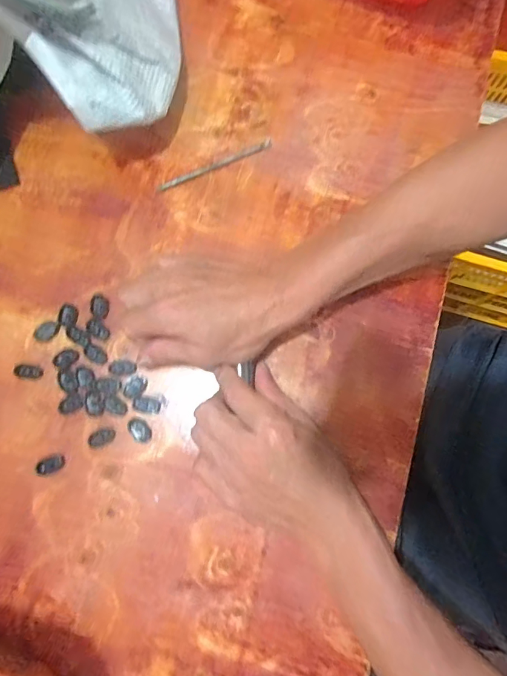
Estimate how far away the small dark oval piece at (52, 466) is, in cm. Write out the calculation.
Opposite edges: (35, 471), (65, 460)
True size ≈ 2.6 cm
Apparent size = sqrt((65 - 35)^2 + (471 - 460)^2) = 32 px
Focal length ≈ 430 px
Depth = focal length * true size / apparent size = 430 * 2.6 / 32 = 34.9 cm
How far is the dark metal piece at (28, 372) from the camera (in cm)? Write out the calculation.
Opposite edges: (13, 370), (43, 373)
True size ≈ 2.6 cm
Apparent size = sqrt((43 - 13)^2 + (373 - 370)^2) = 30 px
Depth = focal length * true size / apparent size = 430 * 2.6 / 30 = 37.3 cm
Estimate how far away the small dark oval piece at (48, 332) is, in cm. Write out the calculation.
Opposite edges: (34, 331), (58, 331)
True size ≈ 2.1 cm
Apparent size = 58 - 34 = 24 px
Depth = focal length * true size / apparent size = 430 * 2.1 / 24 = 37.6 cm
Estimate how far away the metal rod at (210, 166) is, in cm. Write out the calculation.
Opposite edges: (158, 190), (271, 142)
True size ≈ 11.5 cm
Apparent size = sqrt((271 - 158)^2 + (190 - 142)^2) = 123 px
Depth = focal length * true size / apparent size = 430 * 11.5 / 123 = 40.2 cm
